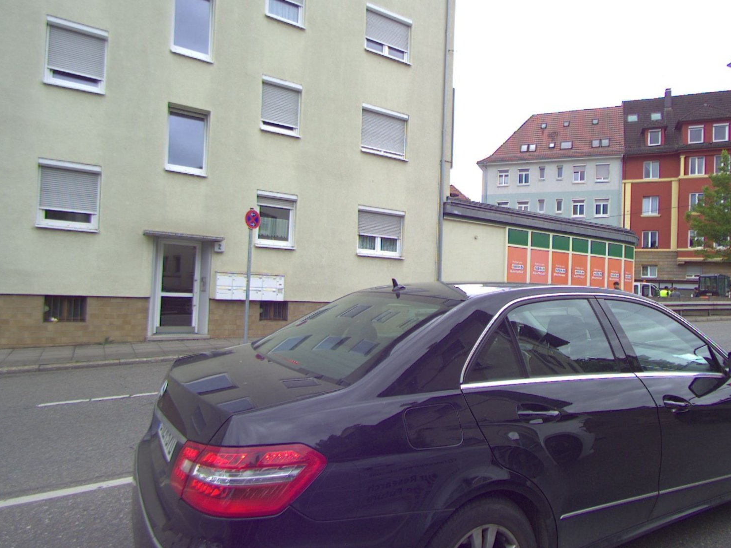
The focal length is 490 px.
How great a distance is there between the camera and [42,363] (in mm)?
8667

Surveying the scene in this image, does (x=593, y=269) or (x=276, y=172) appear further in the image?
(x=593, y=269)

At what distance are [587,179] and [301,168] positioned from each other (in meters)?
43.0

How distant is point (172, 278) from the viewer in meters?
14.6

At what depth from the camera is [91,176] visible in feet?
36.4

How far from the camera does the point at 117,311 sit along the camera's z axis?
11235 millimetres

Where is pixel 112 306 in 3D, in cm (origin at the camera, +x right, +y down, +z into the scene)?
(-559, 68, 1121)

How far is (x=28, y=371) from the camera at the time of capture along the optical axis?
27.1ft

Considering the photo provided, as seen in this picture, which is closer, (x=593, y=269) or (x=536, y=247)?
(x=536, y=247)

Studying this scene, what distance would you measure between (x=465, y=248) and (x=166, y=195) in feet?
30.4

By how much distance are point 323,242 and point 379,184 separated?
253 cm

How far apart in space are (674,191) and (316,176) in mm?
44240

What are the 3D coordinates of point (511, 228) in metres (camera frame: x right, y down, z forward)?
(5.29, -1.59, 17.19)

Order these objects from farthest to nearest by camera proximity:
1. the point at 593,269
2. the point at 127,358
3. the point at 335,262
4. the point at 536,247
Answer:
1. the point at 593,269
2. the point at 536,247
3. the point at 335,262
4. the point at 127,358

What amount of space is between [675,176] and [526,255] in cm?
3657

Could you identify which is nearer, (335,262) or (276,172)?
(276,172)

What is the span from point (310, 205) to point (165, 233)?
3.70 metres

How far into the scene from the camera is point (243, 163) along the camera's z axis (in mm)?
12570

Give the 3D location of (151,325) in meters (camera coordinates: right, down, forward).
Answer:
(-5.05, 1.17, 11.90)

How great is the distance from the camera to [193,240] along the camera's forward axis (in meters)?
12.4

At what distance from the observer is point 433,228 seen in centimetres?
1551

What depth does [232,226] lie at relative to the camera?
12.4m

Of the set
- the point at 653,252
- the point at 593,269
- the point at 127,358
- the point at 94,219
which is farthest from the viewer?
the point at 653,252
